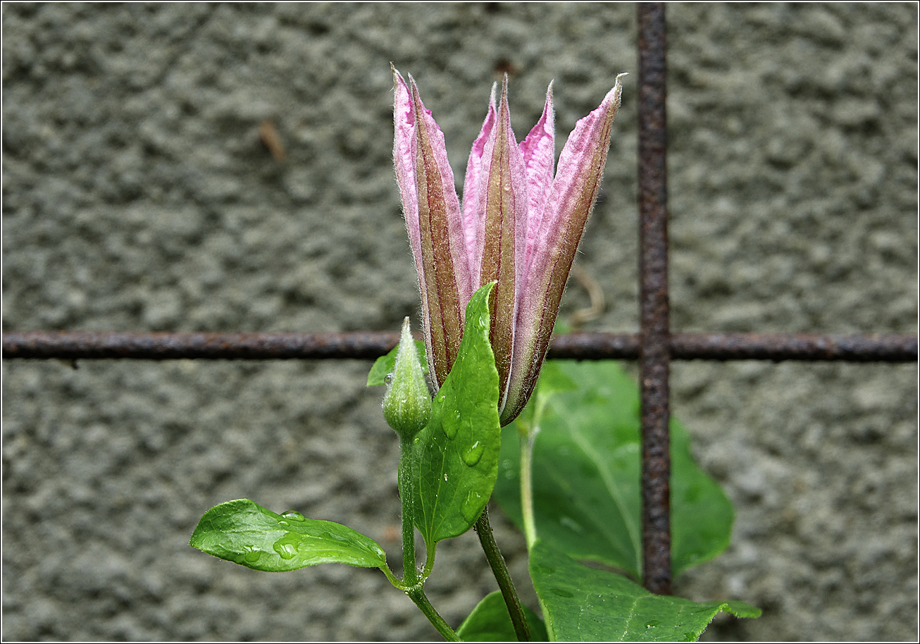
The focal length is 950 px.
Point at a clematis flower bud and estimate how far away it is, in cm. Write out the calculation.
Position in the image: (498, 228)
Edge pixels: (504, 424), (506, 77)
Span in the image = √((506 − 504)² + (424 − 77)²) = 347 px
True span ≈ 6.0 cm
Distance = focal length × true span ÷ span in the image = 950 × 6.0 ÷ 347 = 16.4 cm
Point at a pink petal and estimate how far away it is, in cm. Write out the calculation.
Position in the image: (559, 246)
Edge pixels: (504, 422), (620, 75)
Span in the image = √((620 − 504)² + (422 − 75)²) = 366 px
True span ≈ 6.4 cm
Distance = focal length × true span ÷ span in the image = 950 × 6.4 ÷ 366 = 16.6 cm
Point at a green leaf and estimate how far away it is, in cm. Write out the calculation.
Position in the image: (461, 437)
Edge pixels: (430, 549), (489, 285)
Span in the image = √((489 − 430)² + (549 − 285)²) = 271 px
True span ≈ 4.3 cm
Distance = focal length × true span ÷ span in the image = 950 × 4.3 ÷ 271 = 15.1 cm
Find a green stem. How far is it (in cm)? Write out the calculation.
Position in the image: (406, 514)
Edge pixels: (405, 441), (411, 586)
Span in the image = √((411 − 405)² + (586 − 441)²) = 145 px
True span ≈ 2.4 cm
Distance = focal length × true span ÷ span in the image = 950 × 2.4 ÷ 145 = 15.7 cm
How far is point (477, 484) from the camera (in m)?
0.15
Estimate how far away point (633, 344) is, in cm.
22.2
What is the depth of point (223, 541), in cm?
15.7
